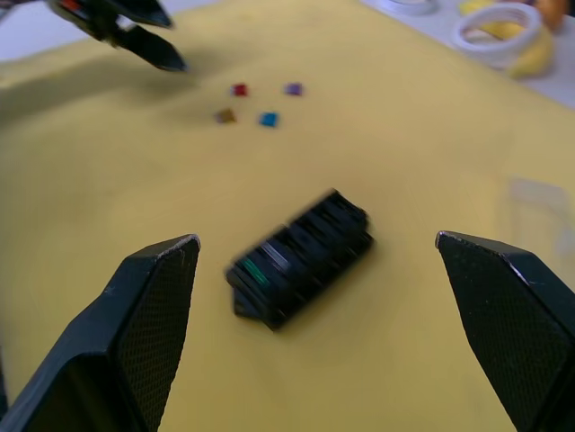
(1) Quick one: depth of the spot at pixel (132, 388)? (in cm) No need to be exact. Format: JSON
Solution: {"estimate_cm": 6}
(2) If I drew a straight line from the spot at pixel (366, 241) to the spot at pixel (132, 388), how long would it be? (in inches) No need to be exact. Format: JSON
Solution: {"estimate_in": 7}
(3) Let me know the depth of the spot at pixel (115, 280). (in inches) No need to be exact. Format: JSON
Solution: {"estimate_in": 3}
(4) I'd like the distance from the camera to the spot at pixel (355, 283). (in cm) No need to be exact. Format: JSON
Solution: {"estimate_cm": 23}
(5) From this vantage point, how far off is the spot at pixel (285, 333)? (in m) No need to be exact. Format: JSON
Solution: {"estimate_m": 0.21}
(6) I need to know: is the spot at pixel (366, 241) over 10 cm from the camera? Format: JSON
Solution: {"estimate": true}
